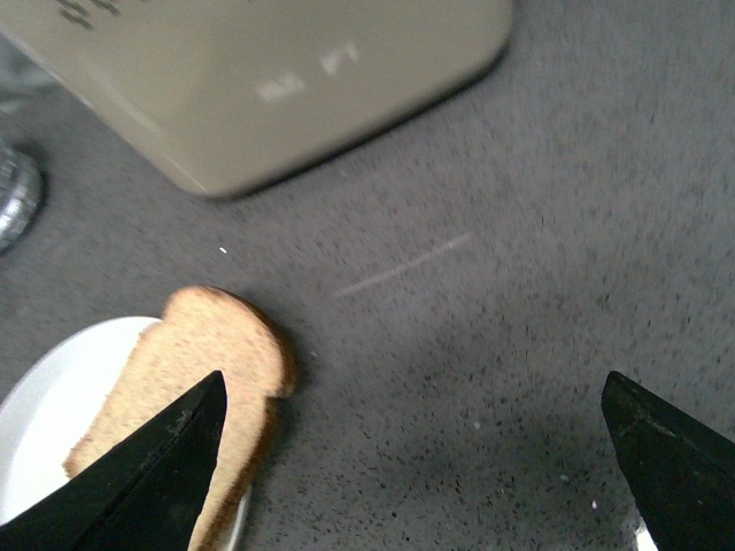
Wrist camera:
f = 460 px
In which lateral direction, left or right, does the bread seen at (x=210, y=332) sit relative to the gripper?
left
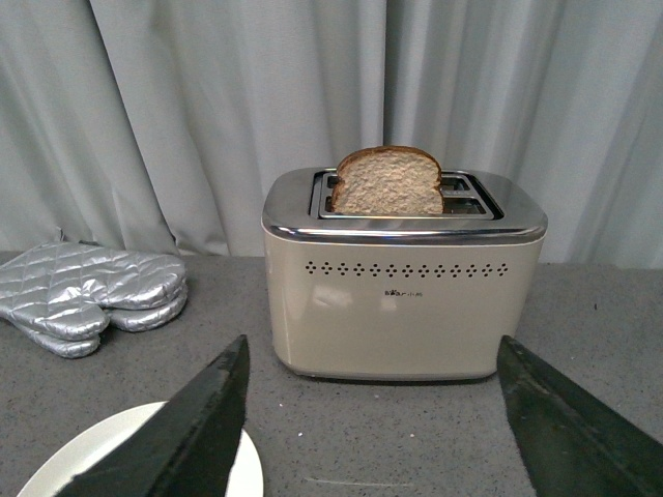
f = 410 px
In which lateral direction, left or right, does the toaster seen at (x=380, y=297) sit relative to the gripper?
right
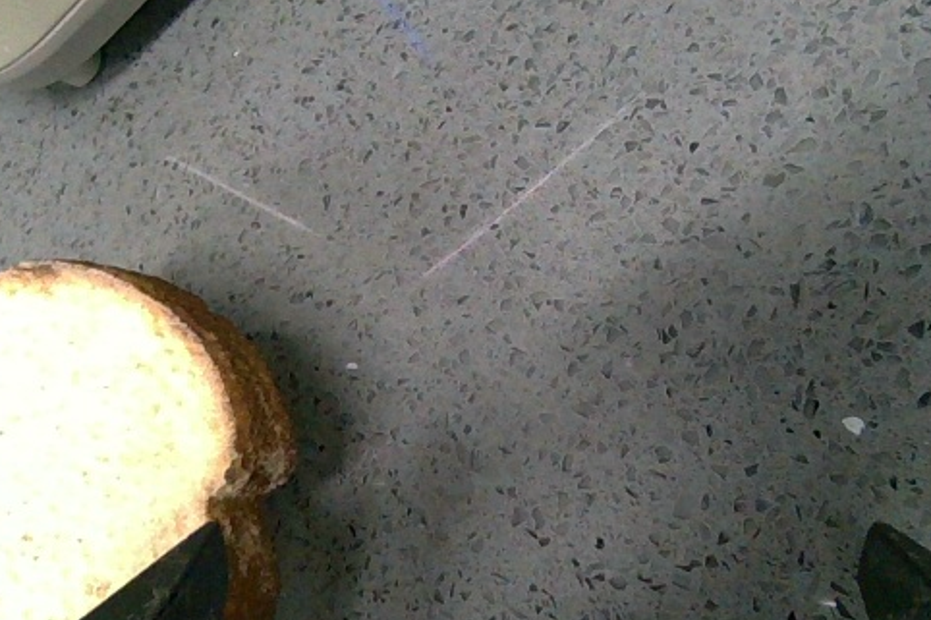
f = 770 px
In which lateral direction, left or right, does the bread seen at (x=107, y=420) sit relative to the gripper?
left
